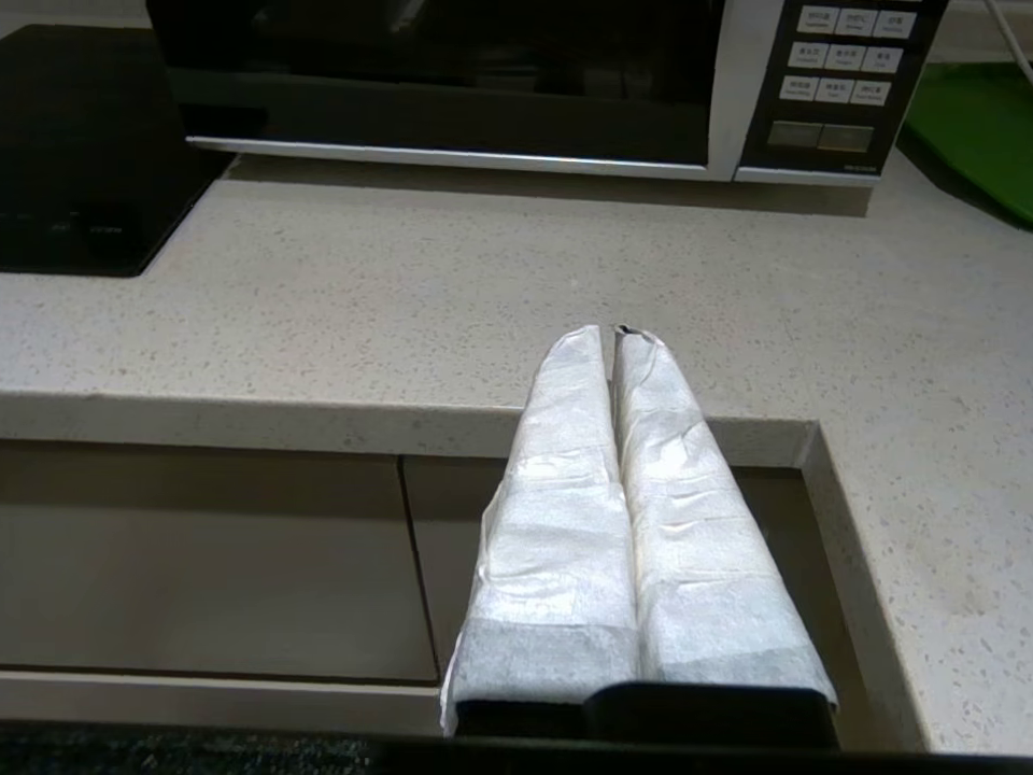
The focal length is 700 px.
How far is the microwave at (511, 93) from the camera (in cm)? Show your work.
Real span ≈ 48.4 cm
Edge pixels: (172, 93), (911, 93)
Span in the image = 911 - 172 = 739 px
Distance = focal length * real span / span in the image = 700 * 48.4 / 739 = 45.8 cm
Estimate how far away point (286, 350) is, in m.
0.374
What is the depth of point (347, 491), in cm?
41.9
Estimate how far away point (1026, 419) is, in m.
0.349
